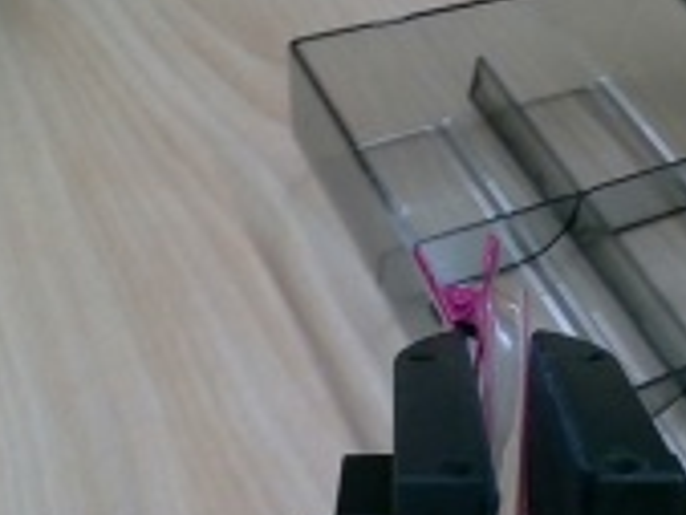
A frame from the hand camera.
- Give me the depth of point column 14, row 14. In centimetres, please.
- 31.6 centimeters
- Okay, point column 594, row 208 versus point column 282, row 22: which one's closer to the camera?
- Point column 594, row 208
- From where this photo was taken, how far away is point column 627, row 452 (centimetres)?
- 7.5 centimeters
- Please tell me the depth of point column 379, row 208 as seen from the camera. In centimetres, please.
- 21.1 centimeters
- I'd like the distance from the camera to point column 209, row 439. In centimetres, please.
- 21.9 centimeters
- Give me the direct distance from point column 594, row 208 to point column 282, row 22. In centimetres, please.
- 13.5 centimeters
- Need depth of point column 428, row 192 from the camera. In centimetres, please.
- 27.2 centimeters
